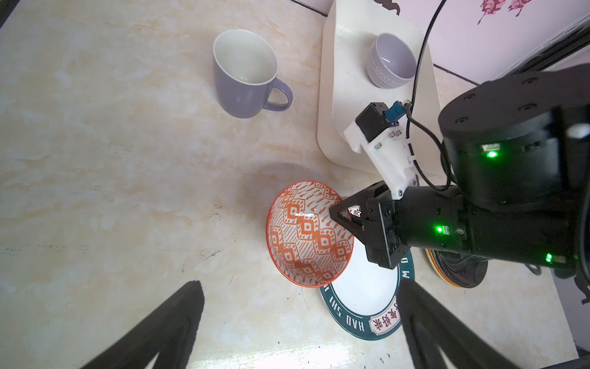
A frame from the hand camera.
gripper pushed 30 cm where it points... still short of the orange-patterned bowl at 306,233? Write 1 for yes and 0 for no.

0

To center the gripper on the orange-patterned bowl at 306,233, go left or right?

right

